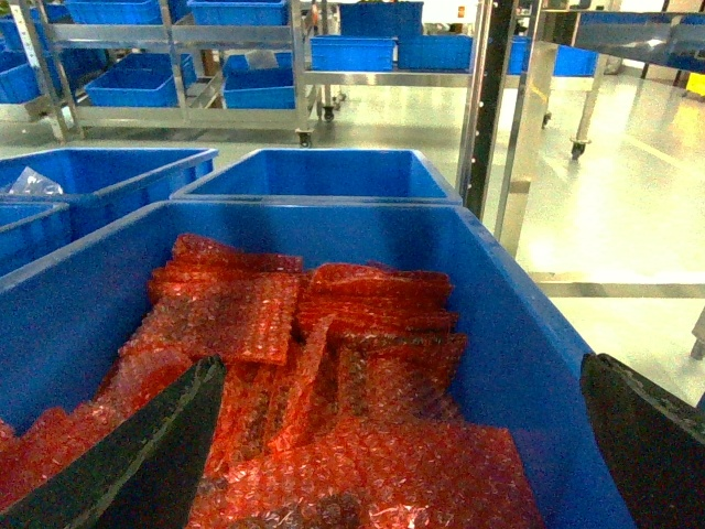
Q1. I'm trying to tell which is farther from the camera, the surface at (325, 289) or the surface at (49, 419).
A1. surface at (325, 289)

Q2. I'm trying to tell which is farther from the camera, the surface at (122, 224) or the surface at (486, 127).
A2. surface at (486, 127)

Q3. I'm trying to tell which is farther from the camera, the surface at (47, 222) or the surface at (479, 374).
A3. surface at (47, 222)

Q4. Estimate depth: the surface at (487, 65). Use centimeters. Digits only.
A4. 68.2

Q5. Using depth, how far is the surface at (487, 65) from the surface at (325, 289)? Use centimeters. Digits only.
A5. 48.5

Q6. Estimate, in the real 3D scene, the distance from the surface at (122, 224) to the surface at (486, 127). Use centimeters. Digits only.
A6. 57.3

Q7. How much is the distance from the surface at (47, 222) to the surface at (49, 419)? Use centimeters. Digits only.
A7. 25.6

